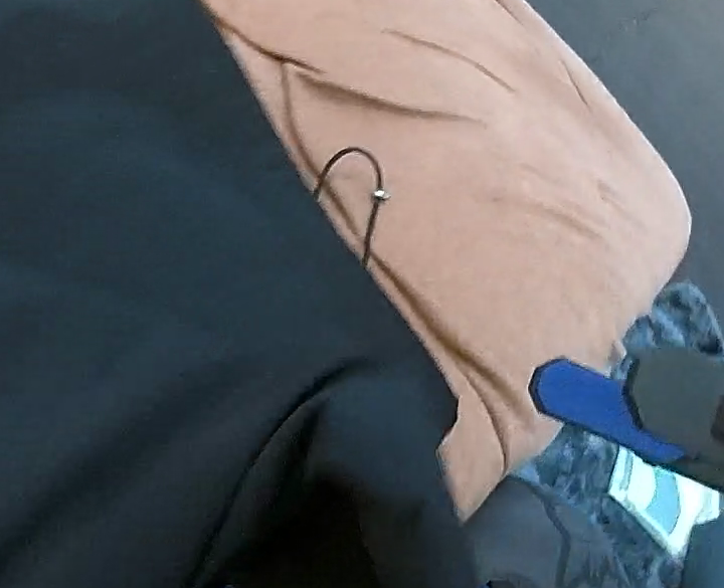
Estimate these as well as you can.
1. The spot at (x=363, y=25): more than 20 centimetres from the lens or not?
yes
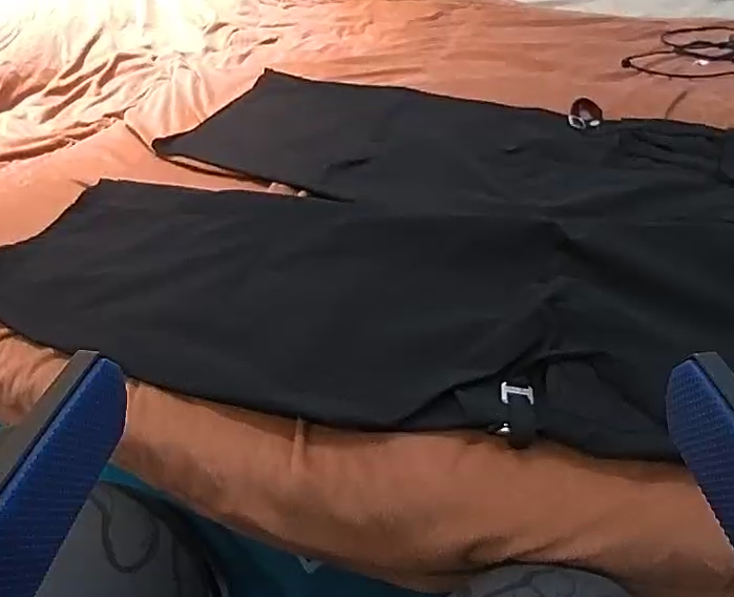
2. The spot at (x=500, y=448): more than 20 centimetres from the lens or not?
yes
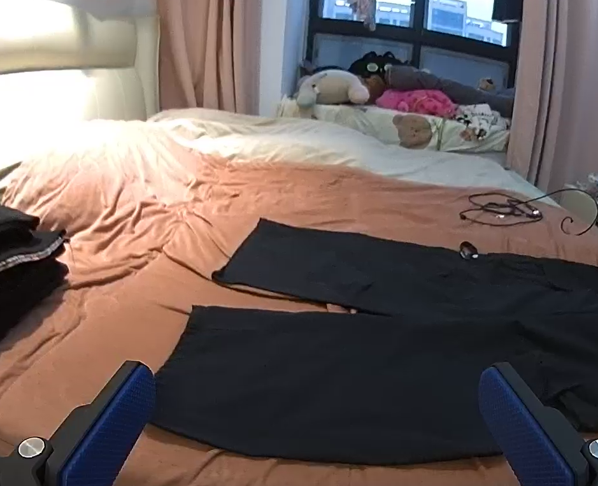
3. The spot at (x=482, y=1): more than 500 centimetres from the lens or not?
no
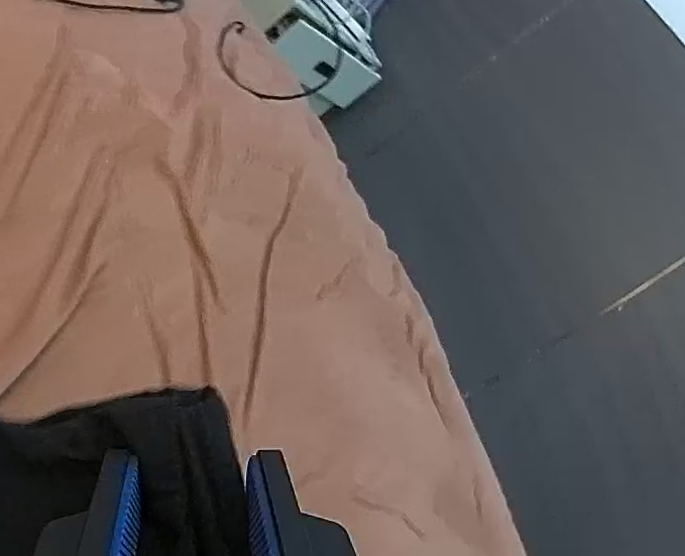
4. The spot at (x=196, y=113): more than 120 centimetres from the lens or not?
no
